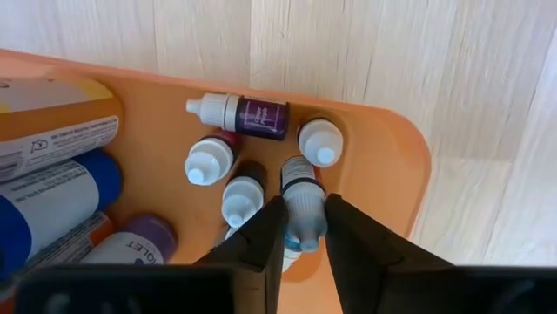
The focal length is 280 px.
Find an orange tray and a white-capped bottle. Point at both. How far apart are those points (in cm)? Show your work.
Orange tray: pixel (378, 175), depth ≈ 15.2 cm
White-capped bottle: pixel (213, 153), depth ≈ 10.6 cm
Gap across the image ≈ 7.9 cm
Depth gap = 15.2 − 10.6 = 4.6 cm
Straight-line distance = √(gap across the image² + depth gap²) = √(7.9² + 4.6²) = 9.1 cm
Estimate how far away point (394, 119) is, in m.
0.144
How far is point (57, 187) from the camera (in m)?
0.112
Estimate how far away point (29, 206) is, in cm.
9.9
